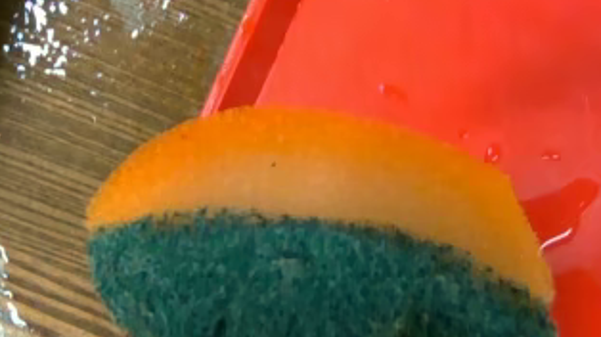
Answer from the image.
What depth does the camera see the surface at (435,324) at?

Measured from the camera, the surface at (435,324) is 72 mm away.

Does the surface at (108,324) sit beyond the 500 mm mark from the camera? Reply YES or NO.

NO

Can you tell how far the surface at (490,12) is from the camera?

From the viewpoint of this photo, the surface at (490,12) is 201 mm away.

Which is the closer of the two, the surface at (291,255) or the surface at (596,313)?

When the surface at (291,255) and the surface at (596,313) are compared by distance to the camera, the closer is the surface at (291,255).

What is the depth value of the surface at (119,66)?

Measured from the camera, the surface at (119,66) is 190 mm away.

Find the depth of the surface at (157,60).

The distance from the camera to the surface at (157,60) is 191 mm.

